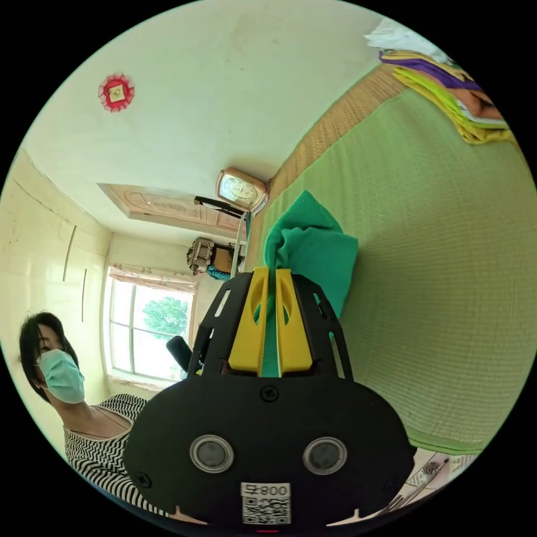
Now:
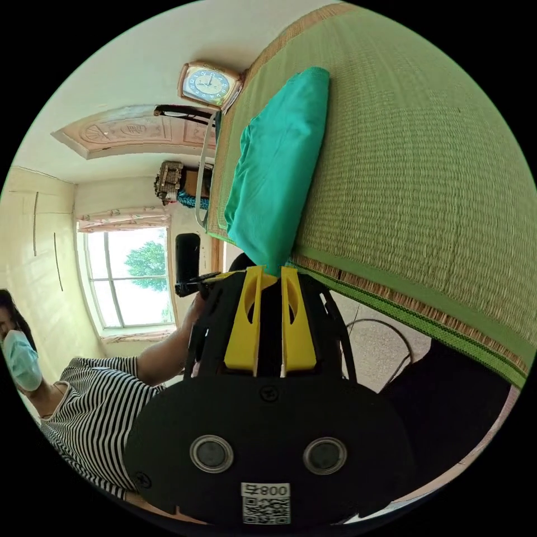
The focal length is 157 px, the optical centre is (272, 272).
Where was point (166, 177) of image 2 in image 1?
[199, 252]
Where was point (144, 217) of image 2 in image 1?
[174, 281]
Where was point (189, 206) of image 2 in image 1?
[216, 278]
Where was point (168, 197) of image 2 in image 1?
[198, 270]
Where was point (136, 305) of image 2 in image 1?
[151, 357]
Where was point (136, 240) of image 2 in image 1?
[162, 299]
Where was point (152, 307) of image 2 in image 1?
[166, 363]
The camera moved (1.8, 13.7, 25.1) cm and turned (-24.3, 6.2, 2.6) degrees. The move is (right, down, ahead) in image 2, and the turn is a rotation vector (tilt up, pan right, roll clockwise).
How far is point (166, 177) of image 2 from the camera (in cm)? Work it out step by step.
In image 1: (199, 252)
Lens distortion: too large to triangulate
Estimated depth ≈ 171.1 cm
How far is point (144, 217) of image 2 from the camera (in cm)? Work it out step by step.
In image 1: (174, 281)
Lens distortion: too large to triangulate
Estimated depth ≈ 227.5 cm
